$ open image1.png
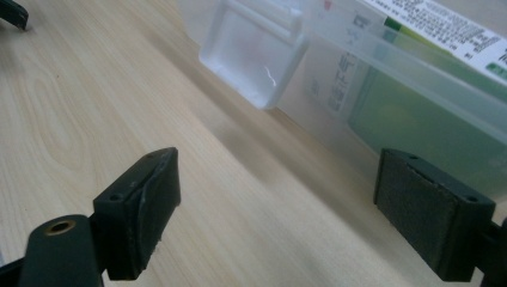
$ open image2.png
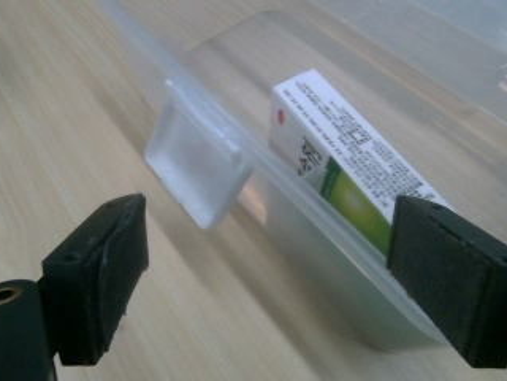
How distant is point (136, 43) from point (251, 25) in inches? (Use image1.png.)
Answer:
7.2
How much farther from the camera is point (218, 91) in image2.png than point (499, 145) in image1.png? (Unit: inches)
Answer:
8.0
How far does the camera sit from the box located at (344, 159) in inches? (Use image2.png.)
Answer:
6.3
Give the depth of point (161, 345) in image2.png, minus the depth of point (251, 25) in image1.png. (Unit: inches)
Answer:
2.5
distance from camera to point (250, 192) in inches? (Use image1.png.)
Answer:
7.3
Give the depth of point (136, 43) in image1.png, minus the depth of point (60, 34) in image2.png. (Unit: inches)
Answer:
-3.2
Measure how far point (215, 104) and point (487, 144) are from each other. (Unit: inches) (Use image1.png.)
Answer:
7.1
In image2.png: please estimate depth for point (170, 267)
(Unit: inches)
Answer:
9.3
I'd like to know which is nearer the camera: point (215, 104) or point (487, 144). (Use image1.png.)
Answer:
point (487, 144)
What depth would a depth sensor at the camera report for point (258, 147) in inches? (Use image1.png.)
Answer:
8.0
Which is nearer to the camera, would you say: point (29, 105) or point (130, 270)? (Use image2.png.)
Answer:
point (130, 270)
